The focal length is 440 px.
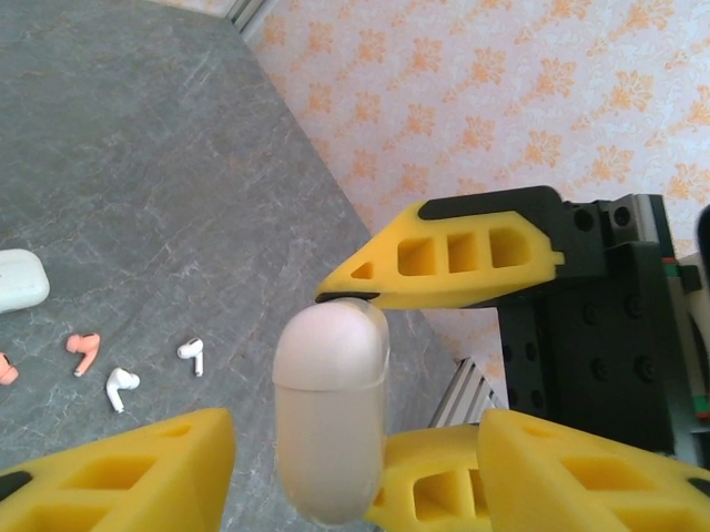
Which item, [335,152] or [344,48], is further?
[335,152]

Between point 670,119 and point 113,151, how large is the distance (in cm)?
66.0

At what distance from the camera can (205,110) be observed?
22.52 inches

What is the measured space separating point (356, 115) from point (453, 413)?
1.658ft

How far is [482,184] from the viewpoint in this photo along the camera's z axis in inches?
26.69

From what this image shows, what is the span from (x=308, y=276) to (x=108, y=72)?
0.326 meters

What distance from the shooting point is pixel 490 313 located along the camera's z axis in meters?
0.736

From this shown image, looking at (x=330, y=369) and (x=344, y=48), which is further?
(x=344, y=48)

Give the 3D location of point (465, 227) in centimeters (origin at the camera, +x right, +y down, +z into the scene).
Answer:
(3.1, -1.0, 11.7)

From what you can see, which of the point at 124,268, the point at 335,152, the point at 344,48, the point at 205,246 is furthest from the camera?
the point at 335,152

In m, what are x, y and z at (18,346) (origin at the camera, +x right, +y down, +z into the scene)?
(-0.234, 0.056, 0.305)

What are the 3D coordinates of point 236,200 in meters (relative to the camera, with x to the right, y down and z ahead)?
(-0.139, -0.082, 0.536)

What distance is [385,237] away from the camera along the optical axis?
11.9 cm

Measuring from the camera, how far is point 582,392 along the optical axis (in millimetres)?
132

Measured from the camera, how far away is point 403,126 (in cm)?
70.6

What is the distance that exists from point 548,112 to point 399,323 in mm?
369

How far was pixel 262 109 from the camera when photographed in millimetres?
672

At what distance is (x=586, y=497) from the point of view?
0.191ft

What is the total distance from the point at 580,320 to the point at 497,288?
36mm

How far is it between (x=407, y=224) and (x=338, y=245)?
0.530 meters

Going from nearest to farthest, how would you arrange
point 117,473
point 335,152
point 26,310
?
point 117,473 → point 26,310 → point 335,152

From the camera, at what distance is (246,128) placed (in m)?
0.619
